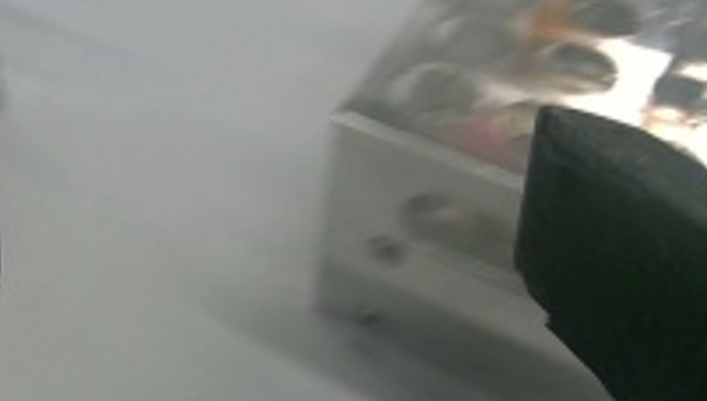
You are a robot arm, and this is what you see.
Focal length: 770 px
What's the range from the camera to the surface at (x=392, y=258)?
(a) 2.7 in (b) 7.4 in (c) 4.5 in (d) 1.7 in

(b) 7.4 in

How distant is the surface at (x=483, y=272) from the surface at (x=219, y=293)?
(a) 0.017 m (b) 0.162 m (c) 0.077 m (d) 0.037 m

(c) 0.077 m

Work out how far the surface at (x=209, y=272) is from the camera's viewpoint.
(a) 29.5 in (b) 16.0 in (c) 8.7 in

(c) 8.7 in

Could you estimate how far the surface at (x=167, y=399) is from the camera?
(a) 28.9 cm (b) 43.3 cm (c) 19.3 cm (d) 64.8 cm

(c) 19.3 cm

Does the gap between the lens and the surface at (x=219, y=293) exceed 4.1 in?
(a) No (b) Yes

(b) Yes

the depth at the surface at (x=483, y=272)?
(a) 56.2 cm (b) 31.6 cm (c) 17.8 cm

(c) 17.8 cm

